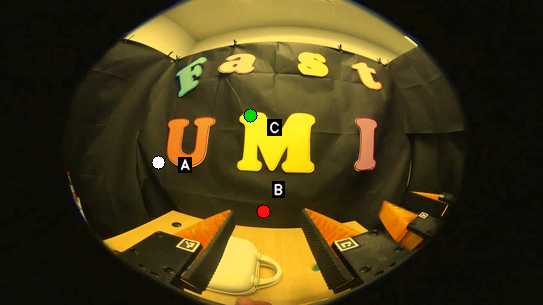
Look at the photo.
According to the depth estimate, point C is 63.5 centimetres from the camera.
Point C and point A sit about 63.2 centimetres from each other.
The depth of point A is 61.2 centimetres.
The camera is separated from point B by 64.0 centimetres.
